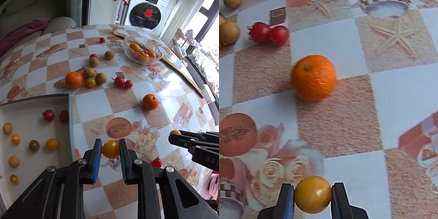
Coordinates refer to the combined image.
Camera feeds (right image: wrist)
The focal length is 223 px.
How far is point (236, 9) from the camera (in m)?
0.238
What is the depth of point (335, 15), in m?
0.194
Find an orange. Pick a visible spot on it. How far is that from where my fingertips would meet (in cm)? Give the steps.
Where the fingertips would meet: pixel (313, 196), depth ≈ 12.9 cm
Orange: pixel (314, 82), depth ≈ 15.8 cm
Ahead = object depth - fingertip depth = 15.8 - 12.9 = 2.9 cm
Right of the fingertips ≈ 0.1 cm
Down from the fingertips ≈ -7.5 cm
Total distance = sqrt(ahead^2 + right^2 + down^2) = sqrt(2.9^2 + 0.1^2 + (-7.5)^2) = 8.0 cm
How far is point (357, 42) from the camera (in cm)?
18.2
